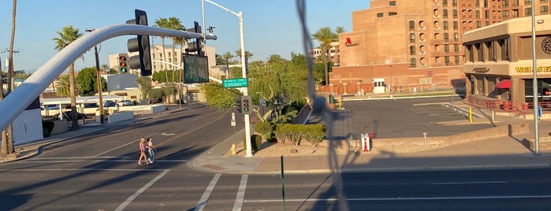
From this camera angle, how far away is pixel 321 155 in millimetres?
26625

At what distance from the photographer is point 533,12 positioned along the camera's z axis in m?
23.8

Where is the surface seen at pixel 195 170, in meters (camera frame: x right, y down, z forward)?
(-3.66, 2.99, 24.66)

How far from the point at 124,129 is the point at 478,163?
35612 millimetres

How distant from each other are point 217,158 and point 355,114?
25.5m

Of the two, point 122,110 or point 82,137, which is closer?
point 82,137

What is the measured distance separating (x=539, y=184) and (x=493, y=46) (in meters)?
34.3

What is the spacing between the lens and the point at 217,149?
31.5 metres

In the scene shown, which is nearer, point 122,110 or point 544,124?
point 544,124

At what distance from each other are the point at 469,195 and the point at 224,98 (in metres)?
22.3

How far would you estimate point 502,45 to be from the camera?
47.0 meters

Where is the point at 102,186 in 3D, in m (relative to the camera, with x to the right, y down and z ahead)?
(-6.76, 3.18, 20.92)

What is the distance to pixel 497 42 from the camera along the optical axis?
157 ft

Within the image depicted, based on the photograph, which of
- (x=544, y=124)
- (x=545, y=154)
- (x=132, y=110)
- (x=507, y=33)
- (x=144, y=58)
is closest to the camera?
(x=144, y=58)

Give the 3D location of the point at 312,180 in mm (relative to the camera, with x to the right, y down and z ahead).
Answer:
(1420, 2884, 20578)

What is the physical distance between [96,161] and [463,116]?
28.8m

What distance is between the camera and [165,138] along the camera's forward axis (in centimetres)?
3994

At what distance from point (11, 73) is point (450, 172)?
29464 mm

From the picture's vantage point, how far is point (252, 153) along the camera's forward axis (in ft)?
92.7

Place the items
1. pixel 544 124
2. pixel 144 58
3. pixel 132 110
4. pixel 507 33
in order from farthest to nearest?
pixel 132 110, pixel 507 33, pixel 544 124, pixel 144 58

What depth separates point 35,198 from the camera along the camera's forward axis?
1902cm

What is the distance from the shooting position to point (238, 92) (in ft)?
124

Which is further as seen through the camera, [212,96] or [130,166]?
[212,96]
